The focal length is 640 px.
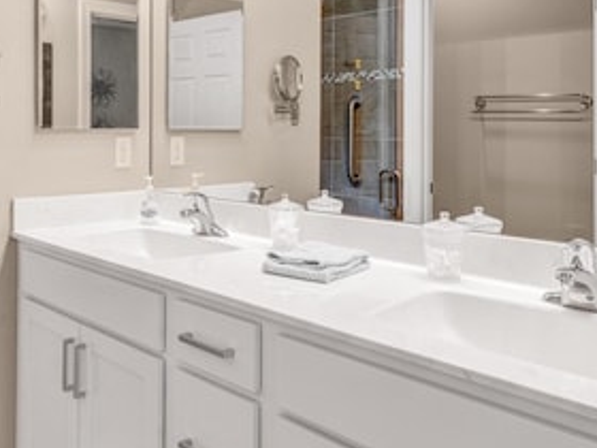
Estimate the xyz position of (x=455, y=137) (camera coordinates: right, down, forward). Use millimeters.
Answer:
(362, -216, 1623)

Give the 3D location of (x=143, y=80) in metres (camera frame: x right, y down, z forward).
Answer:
(-0.58, -0.54, 2.28)

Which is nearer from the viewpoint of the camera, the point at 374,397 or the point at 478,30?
the point at 374,397

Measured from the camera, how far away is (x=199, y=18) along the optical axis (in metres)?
2.22

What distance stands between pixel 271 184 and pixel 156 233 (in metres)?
0.43

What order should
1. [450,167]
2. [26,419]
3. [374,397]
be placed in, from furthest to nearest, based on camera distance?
[26,419]
[450,167]
[374,397]

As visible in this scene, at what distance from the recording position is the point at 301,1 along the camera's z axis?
1.91m

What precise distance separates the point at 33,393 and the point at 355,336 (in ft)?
4.19

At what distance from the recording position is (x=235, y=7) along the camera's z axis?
213 cm

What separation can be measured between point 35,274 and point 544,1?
154cm

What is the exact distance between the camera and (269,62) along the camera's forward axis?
2039 mm

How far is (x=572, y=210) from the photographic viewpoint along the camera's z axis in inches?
58.5

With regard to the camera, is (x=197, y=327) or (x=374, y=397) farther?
(x=197, y=327)

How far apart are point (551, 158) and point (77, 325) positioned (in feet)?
4.07

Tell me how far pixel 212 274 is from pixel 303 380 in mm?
389

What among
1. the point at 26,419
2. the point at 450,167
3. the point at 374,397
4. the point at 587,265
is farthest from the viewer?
the point at 26,419

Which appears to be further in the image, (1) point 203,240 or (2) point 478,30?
(1) point 203,240

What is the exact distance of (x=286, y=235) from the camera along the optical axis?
1.85 metres

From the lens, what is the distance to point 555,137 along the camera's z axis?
1483 millimetres

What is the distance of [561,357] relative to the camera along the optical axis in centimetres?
135

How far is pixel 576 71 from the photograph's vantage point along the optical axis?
4.69 feet

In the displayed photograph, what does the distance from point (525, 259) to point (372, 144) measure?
18.6 inches

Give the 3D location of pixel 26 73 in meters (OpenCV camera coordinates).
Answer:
(-0.90, -0.49, 1.94)
